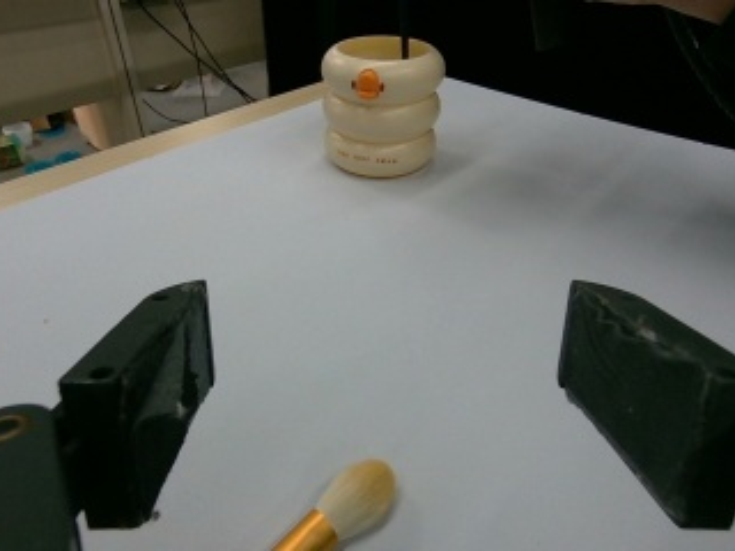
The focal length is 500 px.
Input: Looking at this photo, what's the depth of the loose brush @ (x=343, y=510)?
A. 0.199 metres
B. 0.345 metres
Output: A. 0.199 metres
Input: How much distance separates the camera from the point at (x=370, y=421)?
A. 0.249 metres
B. 0.116 metres
C. 0.532 metres
Output: A. 0.249 metres
Input: Estimate the distance from the camera to the point at (x=690, y=161).
A. 0.710 metres
B. 0.479 metres
Output: B. 0.479 metres
Input: Camera-to-point at (x=17, y=21) range?
A. 4.794 metres
B. 2.549 metres
C. 1.356 metres
Output: C. 1.356 metres
Input: quick q: the point at (x=336, y=251) under 0.48 metres from the cam?
A. Yes
B. No
Output: A. Yes
Input: closest to cam between the point at (x=423, y=480) and the point at (x=122, y=35)?
A. the point at (x=423, y=480)
B. the point at (x=122, y=35)
Output: A. the point at (x=423, y=480)
Input: Give an estimate of the distance between the point at (x=125, y=288) and the loose brush @ (x=343, y=510).
A. 0.129 metres
B. 0.078 metres
C. 0.212 metres
D. 0.350 metres
Output: C. 0.212 metres
